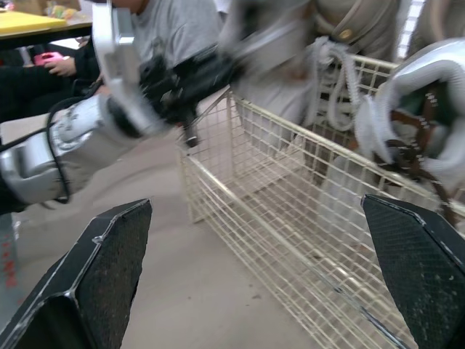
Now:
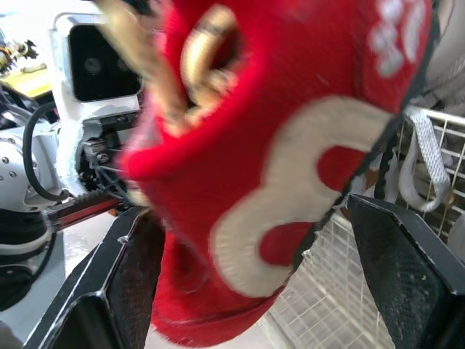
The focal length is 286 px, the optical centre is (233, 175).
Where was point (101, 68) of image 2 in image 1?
out of view
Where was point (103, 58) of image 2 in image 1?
out of view
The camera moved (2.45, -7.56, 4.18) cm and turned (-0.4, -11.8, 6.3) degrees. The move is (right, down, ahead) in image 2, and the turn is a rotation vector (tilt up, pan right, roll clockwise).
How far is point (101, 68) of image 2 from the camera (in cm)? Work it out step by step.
Same point in image 1: out of view, so can't triangulate
Estimated depth ≈ 15.5 cm
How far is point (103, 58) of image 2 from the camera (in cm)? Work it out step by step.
Same point in image 1: out of view, so can't triangulate
Estimated depth ≈ 15.2 cm
